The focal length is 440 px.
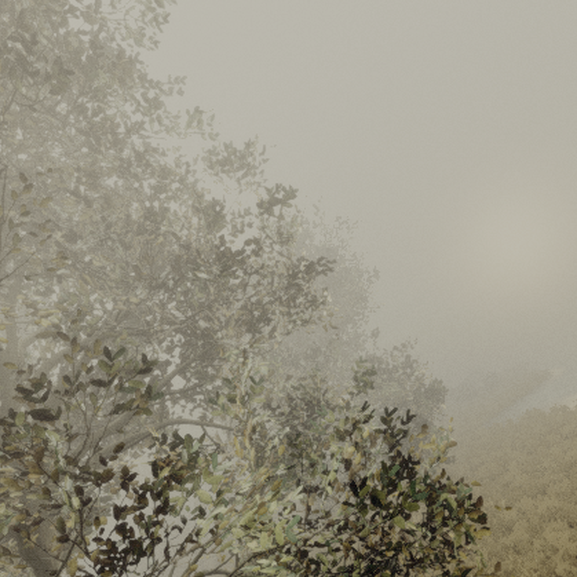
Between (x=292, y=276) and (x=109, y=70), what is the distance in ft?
15.2

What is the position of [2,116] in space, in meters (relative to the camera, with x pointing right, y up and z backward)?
(-3.46, 2.08, -5.95)

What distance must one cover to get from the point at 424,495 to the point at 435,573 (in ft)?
27.0

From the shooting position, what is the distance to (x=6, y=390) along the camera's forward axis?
7958 mm

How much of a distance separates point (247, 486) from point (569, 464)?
1295 cm

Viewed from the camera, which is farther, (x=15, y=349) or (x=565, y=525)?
(x=565, y=525)

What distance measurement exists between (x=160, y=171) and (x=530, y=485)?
15.0 meters

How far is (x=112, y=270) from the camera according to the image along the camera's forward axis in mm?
8774

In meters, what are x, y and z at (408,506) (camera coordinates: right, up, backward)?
(1.31, -2.36, -4.52)

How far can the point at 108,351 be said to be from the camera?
5151 millimetres

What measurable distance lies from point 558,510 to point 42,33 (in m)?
14.9

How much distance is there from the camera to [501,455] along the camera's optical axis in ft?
59.2

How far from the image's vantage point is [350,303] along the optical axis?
22.4 m

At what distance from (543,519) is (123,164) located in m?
13.0

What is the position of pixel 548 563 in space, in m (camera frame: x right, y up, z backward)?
(5.60, -5.93, -8.62)

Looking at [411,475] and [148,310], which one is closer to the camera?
[411,475]

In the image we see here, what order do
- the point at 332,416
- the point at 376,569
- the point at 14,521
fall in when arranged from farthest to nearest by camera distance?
1. the point at 332,416
2. the point at 376,569
3. the point at 14,521

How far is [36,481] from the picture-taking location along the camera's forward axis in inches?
183

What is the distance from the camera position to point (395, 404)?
19.7 m

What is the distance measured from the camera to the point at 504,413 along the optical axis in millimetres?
30139

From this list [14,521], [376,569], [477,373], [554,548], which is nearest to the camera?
[14,521]

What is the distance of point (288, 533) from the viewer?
392cm

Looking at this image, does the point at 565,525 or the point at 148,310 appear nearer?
the point at 148,310
